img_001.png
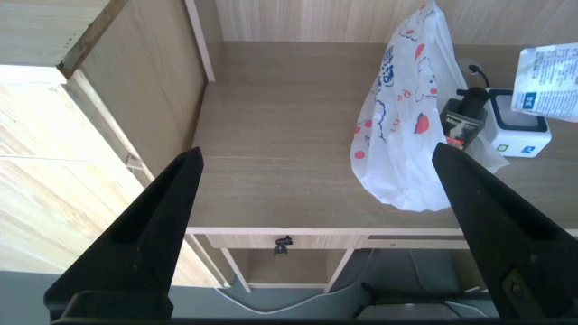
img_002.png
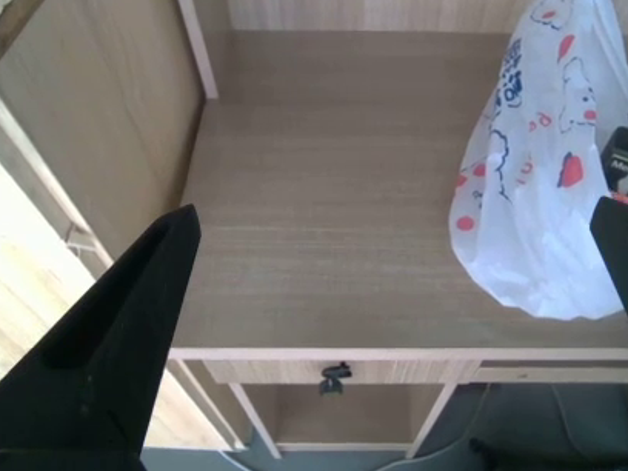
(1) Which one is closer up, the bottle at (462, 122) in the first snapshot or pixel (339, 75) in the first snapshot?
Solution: The bottle at (462, 122) in the first snapshot.
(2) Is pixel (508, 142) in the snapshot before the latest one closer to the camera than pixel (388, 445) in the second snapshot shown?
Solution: Yep.
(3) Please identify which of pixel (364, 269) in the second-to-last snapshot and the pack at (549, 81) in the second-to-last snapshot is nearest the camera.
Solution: The pack at (549, 81) in the second-to-last snapshot.
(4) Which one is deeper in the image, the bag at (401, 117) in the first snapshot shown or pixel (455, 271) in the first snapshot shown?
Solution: Pixel (455, 271) in the first snapshot shown.
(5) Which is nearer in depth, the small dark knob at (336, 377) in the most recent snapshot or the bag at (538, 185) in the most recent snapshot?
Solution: The bag.
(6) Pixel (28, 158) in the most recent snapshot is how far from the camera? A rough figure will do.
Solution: 14 inches.
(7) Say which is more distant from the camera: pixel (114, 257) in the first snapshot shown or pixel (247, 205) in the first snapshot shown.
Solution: Pixel (247, 205) in the first snapshot shown.
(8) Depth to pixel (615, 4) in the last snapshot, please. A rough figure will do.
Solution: 26 inches.
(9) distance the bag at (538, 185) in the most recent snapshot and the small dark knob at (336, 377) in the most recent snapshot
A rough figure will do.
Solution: 10 inches.
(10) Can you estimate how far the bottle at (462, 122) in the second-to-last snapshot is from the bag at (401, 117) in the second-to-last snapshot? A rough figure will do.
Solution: 4 inches.
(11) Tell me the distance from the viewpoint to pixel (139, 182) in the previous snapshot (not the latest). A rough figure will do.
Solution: 17 inches.
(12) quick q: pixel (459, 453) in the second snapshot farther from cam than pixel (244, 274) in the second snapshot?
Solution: Yep.
